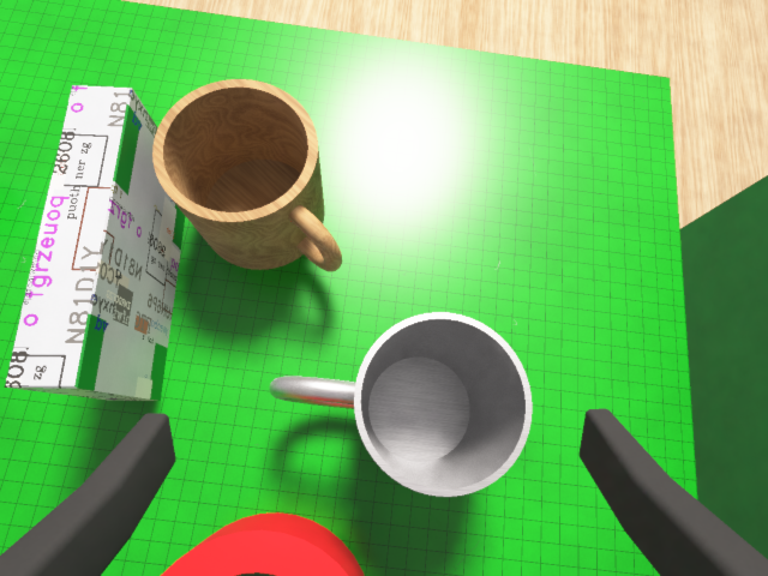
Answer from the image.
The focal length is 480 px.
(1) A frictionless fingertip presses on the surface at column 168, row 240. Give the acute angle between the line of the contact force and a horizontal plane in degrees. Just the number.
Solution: 0
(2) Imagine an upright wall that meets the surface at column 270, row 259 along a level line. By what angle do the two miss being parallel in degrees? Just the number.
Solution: 1
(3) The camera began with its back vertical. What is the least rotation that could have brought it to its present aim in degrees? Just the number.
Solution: 73
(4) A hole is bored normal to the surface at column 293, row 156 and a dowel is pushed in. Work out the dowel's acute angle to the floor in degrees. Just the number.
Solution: 1
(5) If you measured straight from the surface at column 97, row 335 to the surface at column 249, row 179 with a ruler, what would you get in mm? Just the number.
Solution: 143
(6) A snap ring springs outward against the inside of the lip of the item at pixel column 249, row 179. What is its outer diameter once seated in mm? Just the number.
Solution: 71
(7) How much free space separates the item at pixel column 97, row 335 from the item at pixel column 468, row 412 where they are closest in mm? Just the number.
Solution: 69
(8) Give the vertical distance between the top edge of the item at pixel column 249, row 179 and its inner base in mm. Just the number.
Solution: 69
